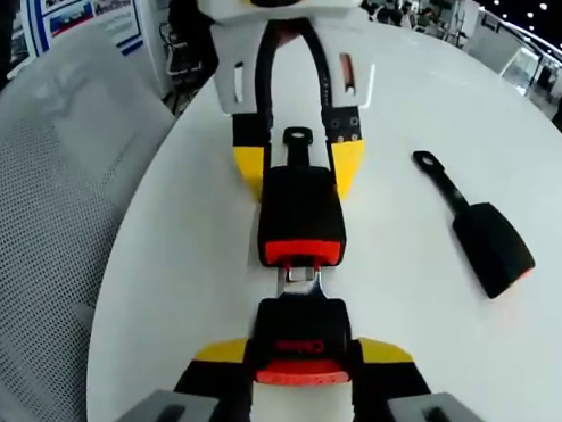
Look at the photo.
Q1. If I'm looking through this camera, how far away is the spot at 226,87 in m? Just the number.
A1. 0.130

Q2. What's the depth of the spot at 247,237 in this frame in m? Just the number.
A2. 0.165

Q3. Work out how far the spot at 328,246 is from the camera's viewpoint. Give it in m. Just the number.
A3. 0.125

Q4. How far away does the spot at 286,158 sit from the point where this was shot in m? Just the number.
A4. 0.212

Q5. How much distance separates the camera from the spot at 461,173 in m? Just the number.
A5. 0.199

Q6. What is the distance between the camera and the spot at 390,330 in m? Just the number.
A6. 0.119

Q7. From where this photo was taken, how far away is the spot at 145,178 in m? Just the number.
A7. 0.213

